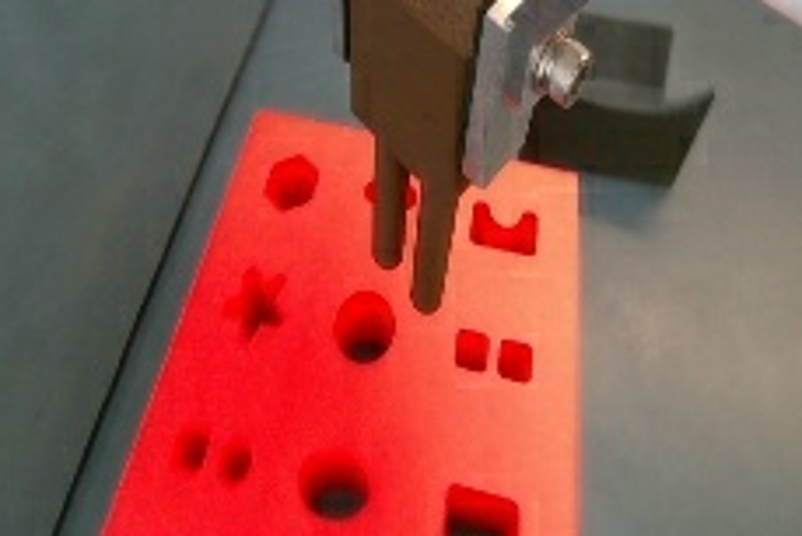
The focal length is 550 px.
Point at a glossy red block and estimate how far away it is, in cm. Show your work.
Position in the image: (316, 453)
Endpoints: (173, 348), (577, 433)
Apparent span = √((577 - 173)² + (433 - 348)²) = 413 px
True span ≈ 22.5 cm
Depth = focal length · true span / apparent span = 550 · 22.5 / 413 = 30.0 cm
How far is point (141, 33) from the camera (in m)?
0.401
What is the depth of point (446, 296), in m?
0.325
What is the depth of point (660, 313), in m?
0.373
